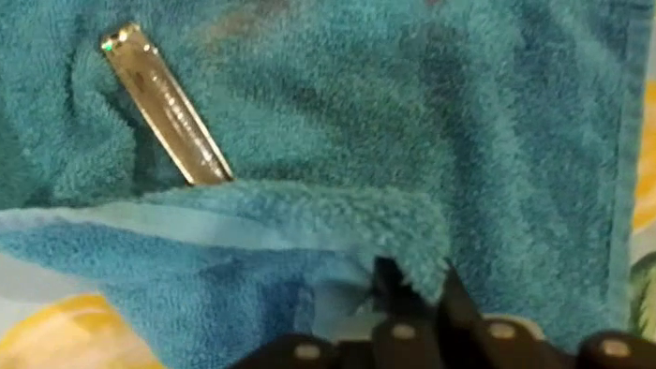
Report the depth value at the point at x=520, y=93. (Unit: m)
~0.271 metres

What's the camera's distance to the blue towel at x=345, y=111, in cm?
~26.1 centimetres

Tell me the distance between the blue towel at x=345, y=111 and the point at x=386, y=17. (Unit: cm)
~4.1 centimetres

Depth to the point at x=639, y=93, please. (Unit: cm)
~27.5 centimetres

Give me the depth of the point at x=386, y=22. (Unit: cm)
~26.9 centimetres

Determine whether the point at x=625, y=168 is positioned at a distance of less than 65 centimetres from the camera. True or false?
true

